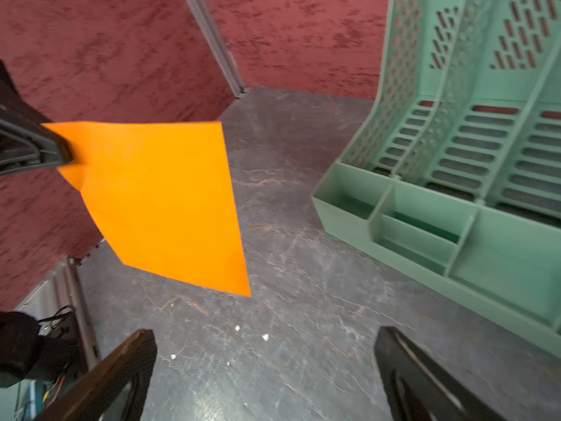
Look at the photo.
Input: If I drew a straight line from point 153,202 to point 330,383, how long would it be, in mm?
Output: 280 millimetres.
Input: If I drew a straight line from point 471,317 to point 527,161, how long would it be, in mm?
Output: 218 millimetres.
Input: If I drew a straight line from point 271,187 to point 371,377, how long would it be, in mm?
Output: 330 millimetres.
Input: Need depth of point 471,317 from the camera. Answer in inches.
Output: 11.0 inches.
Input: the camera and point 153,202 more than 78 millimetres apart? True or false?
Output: True.
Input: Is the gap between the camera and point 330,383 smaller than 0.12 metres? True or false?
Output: False.
